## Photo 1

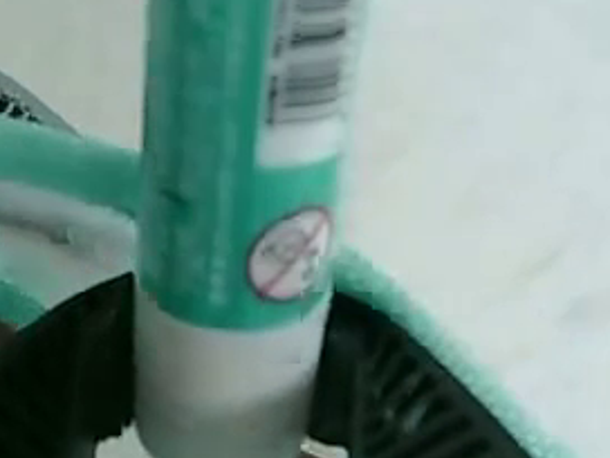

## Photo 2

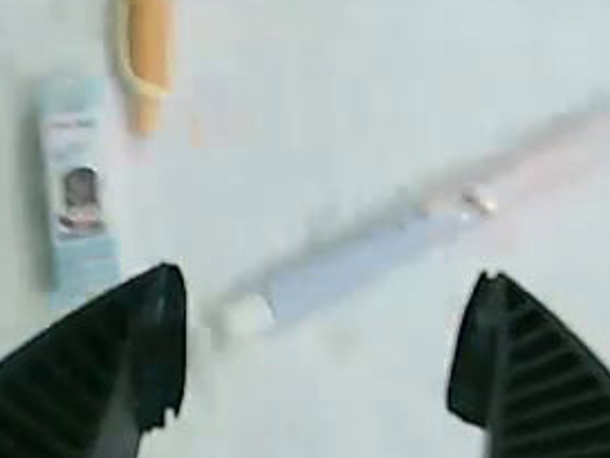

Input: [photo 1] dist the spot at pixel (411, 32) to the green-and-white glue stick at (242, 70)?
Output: ~21.2 cm
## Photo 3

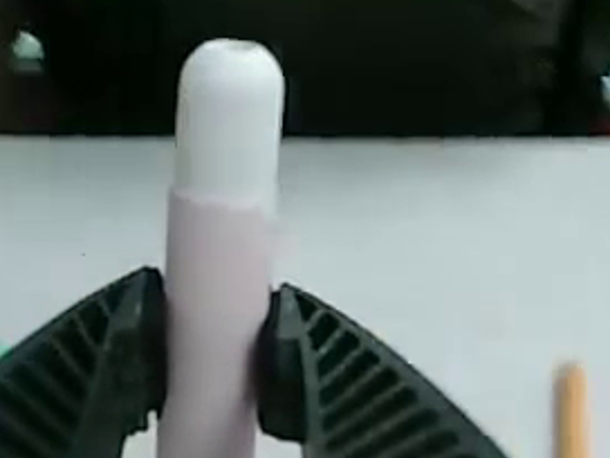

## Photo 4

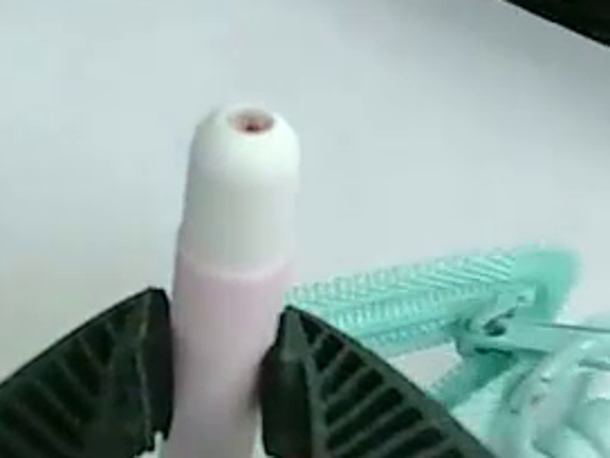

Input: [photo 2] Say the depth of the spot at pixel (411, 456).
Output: ~30.6 cm
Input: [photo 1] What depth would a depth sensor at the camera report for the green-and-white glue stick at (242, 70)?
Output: ~9.6 cm
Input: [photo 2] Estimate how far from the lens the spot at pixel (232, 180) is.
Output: ~29.7 cm
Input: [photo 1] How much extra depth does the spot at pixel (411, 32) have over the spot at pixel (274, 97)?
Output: ~20.3 cm
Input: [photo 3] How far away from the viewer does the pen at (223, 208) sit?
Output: ~13.5 cm
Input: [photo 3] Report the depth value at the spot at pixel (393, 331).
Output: ~51.5 cm
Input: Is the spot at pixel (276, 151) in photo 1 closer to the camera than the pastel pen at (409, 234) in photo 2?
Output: Yes
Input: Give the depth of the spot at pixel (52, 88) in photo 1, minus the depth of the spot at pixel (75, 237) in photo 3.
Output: -29.2 cm
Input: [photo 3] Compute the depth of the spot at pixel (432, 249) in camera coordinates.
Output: ~55.2 cm
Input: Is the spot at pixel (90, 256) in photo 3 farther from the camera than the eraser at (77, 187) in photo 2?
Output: Yes
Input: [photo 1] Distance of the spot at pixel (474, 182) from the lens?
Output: ~30.8 cm
